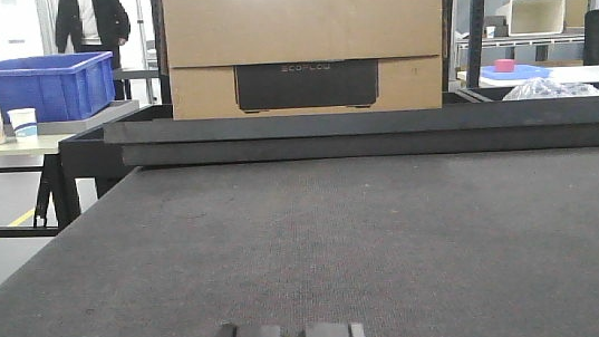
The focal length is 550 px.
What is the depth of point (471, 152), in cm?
92.2
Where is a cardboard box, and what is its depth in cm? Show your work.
Location: (322, 45)
Endpoints: (168, 53), (441, 40)
Size in the image = sqrt((441 - 168)^2 + (53 - 40)^2) = 273 px
Real size ≈ 44.5 cm
Depth = focal length * real size / size in the image = 550 * 44.5 / 273 = 89.7 cm
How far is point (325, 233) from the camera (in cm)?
61.0
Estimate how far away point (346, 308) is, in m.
0.45
